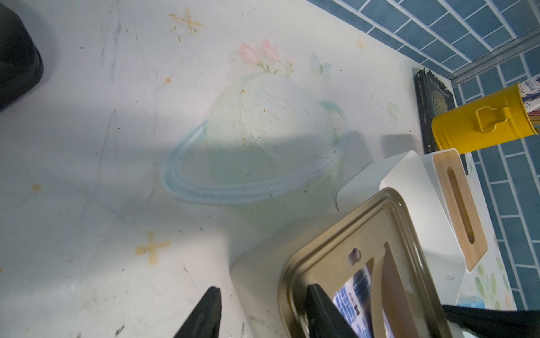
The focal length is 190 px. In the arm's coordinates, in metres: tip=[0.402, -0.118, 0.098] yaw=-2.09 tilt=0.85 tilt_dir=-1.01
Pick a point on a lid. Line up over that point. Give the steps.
Lid: pixel (375, 231)
Going straight down, the gripper lands at: (263, 288)
Error right in the image: about 0.077 m
Error up in the image: about 0.025 m
Image right, in the arm's axes = (cos(yaw), sin(yaw)) = (cos(-2.09), sin(-2.09)) = (-0.496, -0.868)
Image up, in the arm's axes = (-sin(yaw), cos(yaw)) = (0.868, -0.496)
Move = error right * image right + error up * image up = 0.077 * (-0.496, -0.868) + 0.025 * (0.868, -0.496) = (-0.016, -0.079) m
Target = tip + move = (0.402, -0.118) + (-0.016, -0.079) = (0.386, -0.197) m
Distance to move = sqrt((-0.016)^2 + (-0.079)^2) = 0.081 m
Lined up already (within 0.02 m)? 0.081 >= 0.02, so no
